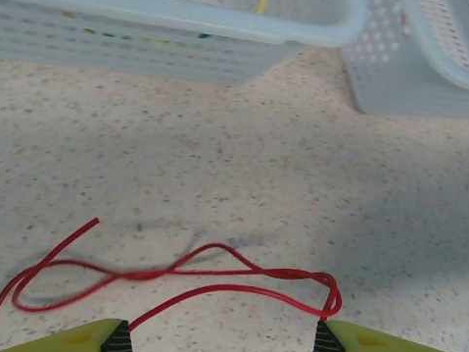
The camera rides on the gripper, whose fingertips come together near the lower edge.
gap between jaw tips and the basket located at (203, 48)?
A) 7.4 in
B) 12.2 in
A
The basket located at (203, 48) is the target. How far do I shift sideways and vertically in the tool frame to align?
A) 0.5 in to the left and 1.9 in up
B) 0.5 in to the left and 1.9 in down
A
